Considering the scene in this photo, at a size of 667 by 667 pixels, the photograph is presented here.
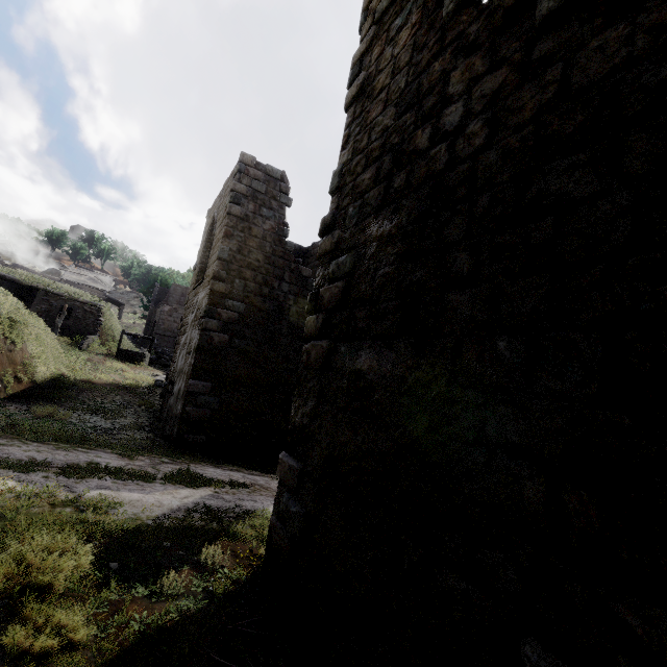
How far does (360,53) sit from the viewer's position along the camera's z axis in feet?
19.2

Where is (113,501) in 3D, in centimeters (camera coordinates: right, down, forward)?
(-357, 273, 540)

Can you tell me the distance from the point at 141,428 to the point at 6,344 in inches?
212

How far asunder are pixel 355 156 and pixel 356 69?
6.38ft

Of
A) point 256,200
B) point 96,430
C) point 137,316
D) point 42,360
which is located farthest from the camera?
point 137,316

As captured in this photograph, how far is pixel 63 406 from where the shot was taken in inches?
474

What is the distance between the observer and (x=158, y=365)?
25109 millimetres

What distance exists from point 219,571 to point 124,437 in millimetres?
7081

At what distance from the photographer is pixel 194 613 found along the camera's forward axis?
3479mm

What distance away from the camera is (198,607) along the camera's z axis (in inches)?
146

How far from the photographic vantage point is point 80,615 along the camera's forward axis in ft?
9.95

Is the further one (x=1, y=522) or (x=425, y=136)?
(x=1, y=522)

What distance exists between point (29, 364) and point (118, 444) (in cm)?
660

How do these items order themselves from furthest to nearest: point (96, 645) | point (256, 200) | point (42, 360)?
point (42, 360), point (256, 200), point (96, 645)

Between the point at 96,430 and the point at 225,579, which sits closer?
the point at 225,579

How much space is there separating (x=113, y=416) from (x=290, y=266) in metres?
8.84

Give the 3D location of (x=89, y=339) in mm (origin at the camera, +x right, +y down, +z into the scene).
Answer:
(-15733, 369, 21469)

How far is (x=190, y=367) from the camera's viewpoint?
36.5ft

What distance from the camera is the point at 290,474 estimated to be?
453 centimetres

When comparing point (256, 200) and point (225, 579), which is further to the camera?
point (256, 200)

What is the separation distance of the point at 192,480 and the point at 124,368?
51.6 ft

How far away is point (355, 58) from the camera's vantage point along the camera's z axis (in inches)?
235

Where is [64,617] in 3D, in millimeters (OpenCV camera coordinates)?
(-2427, 2558, 3004)
